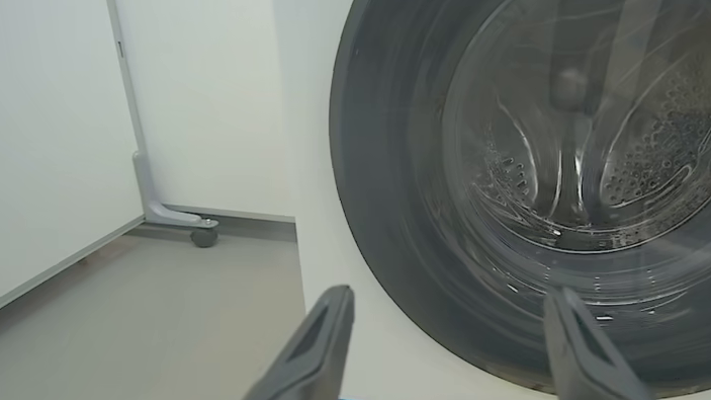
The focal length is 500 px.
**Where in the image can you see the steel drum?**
column 670, row 151

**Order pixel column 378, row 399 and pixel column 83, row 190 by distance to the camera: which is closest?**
pixel column 378, row 399

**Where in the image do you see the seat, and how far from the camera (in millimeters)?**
No seat in view

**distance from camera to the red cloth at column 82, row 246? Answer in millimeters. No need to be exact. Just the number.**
Red cloth not visible

